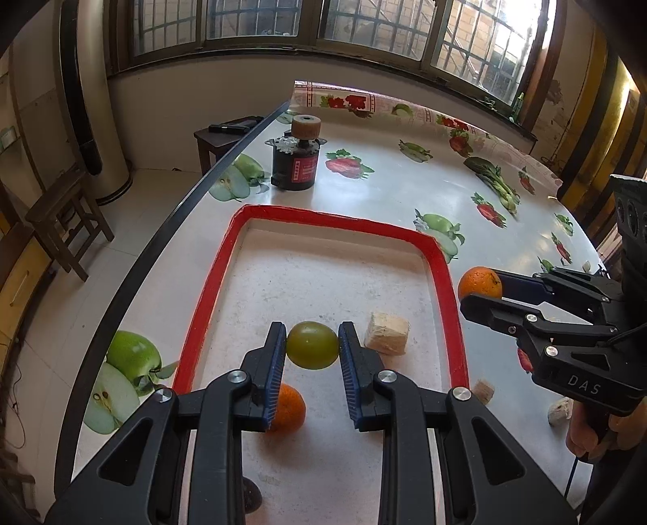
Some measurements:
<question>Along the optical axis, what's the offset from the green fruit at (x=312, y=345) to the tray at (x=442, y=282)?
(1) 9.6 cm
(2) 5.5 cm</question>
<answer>(1)</answer>
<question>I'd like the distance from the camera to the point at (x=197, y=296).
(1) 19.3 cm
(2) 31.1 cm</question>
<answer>(1)</answer>
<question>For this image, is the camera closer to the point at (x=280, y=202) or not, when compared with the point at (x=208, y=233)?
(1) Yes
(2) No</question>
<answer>(2)</answer>
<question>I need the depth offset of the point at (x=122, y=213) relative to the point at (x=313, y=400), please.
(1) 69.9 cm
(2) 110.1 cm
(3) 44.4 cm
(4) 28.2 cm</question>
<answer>(2)</answer>
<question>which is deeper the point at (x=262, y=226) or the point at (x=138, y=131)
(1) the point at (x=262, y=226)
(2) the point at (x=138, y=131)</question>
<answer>(2)</answer>
